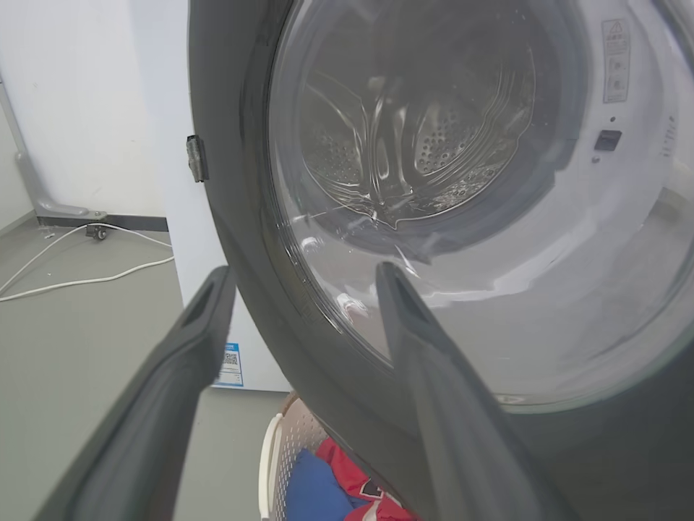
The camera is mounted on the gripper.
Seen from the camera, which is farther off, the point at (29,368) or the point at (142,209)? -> The point at (142,209).
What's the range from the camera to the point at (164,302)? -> Around 82.9cm.
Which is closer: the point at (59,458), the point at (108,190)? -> The point at (59,458).
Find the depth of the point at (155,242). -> Around 104.1cm.
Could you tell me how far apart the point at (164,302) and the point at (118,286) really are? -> Around 15.3cm.
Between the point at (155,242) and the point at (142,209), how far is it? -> Around 11.9cm.
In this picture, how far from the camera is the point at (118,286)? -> Around 86.4cm.
